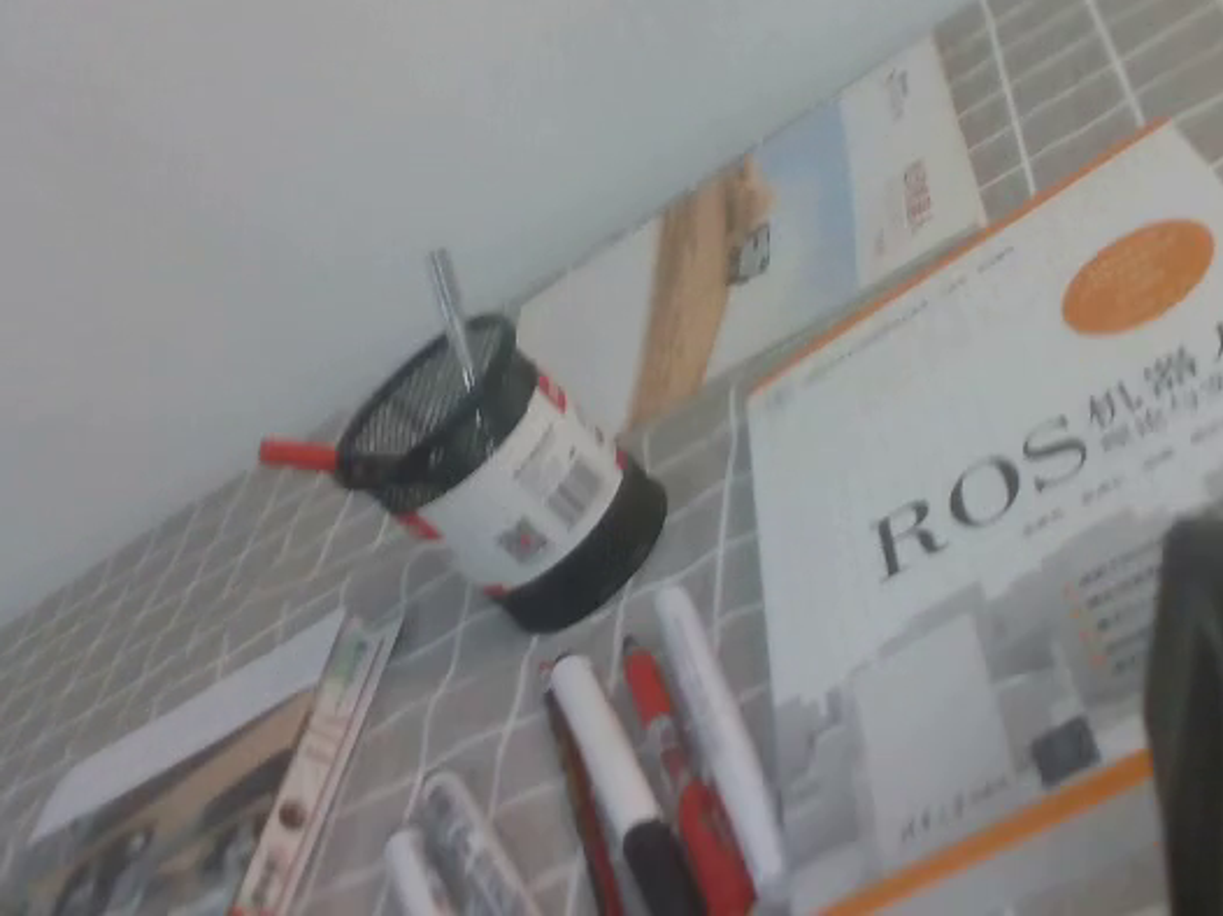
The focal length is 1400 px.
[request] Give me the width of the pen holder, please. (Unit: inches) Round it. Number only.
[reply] 3
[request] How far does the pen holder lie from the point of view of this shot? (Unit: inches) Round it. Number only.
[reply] 20
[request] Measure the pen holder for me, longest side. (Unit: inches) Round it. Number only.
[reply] 5
